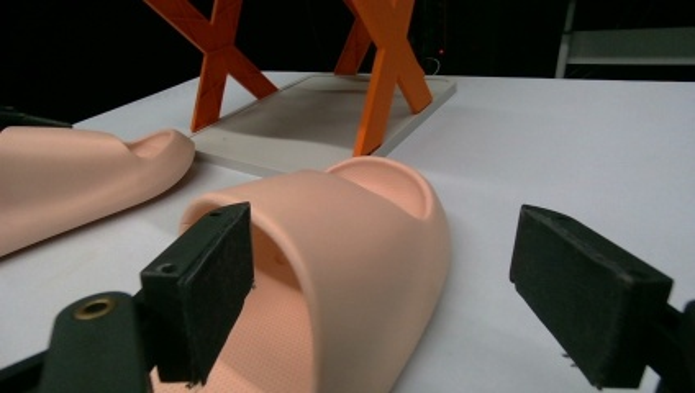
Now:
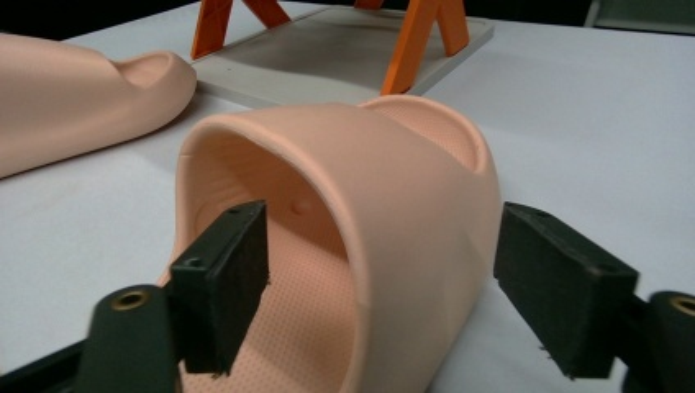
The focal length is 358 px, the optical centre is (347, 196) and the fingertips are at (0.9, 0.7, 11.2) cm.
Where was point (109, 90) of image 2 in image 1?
[119, 164]
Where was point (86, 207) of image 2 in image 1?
[100, 271]
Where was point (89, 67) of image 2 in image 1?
[103, 148]
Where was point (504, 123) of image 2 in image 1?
[464, 171]
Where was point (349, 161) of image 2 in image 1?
[306, 221]
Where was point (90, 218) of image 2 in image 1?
[105, 281]
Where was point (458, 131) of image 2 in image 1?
[411, 185]
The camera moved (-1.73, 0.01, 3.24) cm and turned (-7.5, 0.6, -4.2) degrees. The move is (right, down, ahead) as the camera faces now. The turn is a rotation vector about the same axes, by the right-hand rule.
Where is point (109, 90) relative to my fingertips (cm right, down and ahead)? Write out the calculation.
Match in image 1: (119, 164)
Lens distortion: small, but the parallax is too slight for a reliable depth
Depth by eye ≈ 25.0 cm
Right of the camera ≈ -16.8 cm
Down from the camera ≈ -7.5 cm
Offset = (right, down, depth) - fingertips = (-16.8, -7.5, 25.0) - (0.9, 0.7, 11.2) = (-17.7, -8.2, 13.8) cm
Is that point where the fingertips would close? no
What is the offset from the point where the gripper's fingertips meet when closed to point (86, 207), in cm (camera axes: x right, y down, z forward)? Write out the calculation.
Match in image 1: (100, 271)
Lens distortion: small
Corrected for the turn = (100, 271) rotated by (7.5, -0.6, 4.2) degrees = (95, 205)
Parallax in x = 95 - 86 = 9 px, too small to triangulate
Depth by eye ≈ 21.7 cm
Right of the camera ≈ -16.0 cm
Down from the camera ≈ 0.7 cm
Offset = (right, down, depth) - fingertips = (-16.0, 0.7, 21.7) - (0.9, 0.7, 11.2) = (-16.9, 0.0, 10.5) cm
Is that point where the fingertips would close? no
